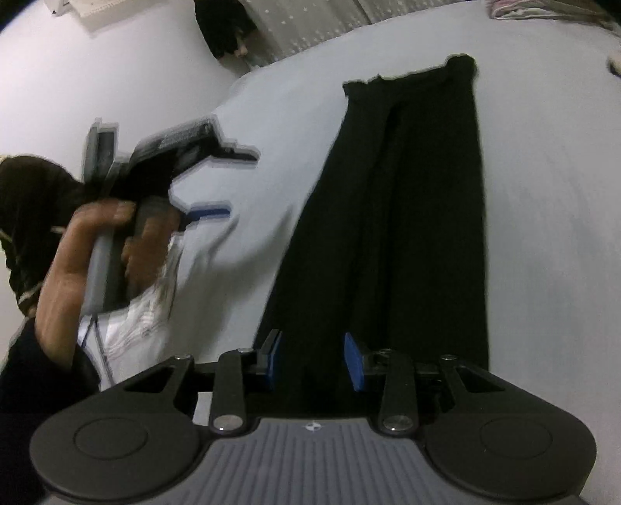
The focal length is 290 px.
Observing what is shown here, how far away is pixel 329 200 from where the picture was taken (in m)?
0.260

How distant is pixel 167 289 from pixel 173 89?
224.9cm

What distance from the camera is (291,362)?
17.2 centimetres

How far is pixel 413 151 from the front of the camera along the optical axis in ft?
0.787

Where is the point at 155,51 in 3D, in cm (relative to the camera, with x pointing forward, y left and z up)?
(155.5, 125.8, 174.8)

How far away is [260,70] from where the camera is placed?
4.605 ft

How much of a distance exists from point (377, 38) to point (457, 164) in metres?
0.780

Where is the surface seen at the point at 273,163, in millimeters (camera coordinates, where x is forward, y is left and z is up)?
(387, 55, 149)

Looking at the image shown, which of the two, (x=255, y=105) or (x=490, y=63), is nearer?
(x=490, y=63)

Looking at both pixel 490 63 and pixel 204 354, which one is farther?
pixel 490 63

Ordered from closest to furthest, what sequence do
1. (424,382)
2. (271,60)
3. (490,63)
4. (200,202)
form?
(424,382), (490,63), (200,202), (271,60)

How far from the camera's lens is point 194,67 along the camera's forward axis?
1.866 meters

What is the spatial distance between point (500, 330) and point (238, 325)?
19.0 centimetres

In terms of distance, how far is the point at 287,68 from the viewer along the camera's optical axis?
3.153ft

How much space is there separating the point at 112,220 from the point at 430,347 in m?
0.246

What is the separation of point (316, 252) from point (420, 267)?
0.296 ft

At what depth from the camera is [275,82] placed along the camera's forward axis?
84.6 cm

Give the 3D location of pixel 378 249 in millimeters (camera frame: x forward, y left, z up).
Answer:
(187, -43, 14)

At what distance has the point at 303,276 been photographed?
8.48 inches

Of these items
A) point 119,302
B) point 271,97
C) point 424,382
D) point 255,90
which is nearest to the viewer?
point 424,382

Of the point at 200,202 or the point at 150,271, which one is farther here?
the point at 200,202

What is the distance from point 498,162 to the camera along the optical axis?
0.601 ft

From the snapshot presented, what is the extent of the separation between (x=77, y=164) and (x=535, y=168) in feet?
6.997
